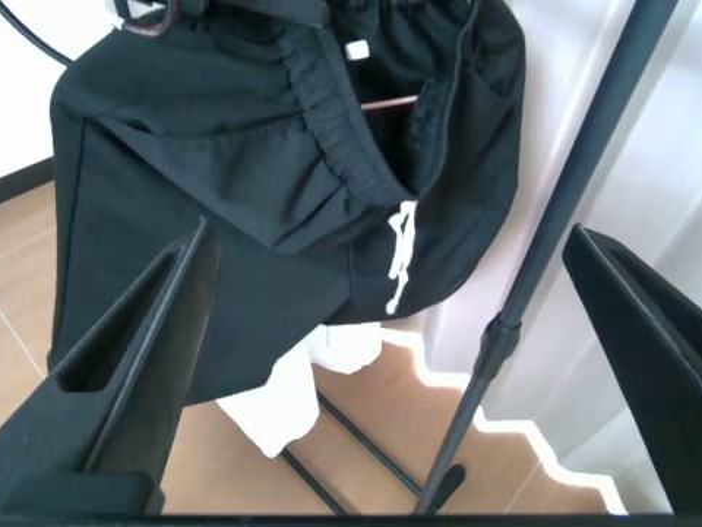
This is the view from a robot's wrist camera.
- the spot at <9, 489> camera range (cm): 6.9
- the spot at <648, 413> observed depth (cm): 10.9
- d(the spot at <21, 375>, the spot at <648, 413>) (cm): 159.4
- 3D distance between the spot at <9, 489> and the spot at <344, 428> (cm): 124.0
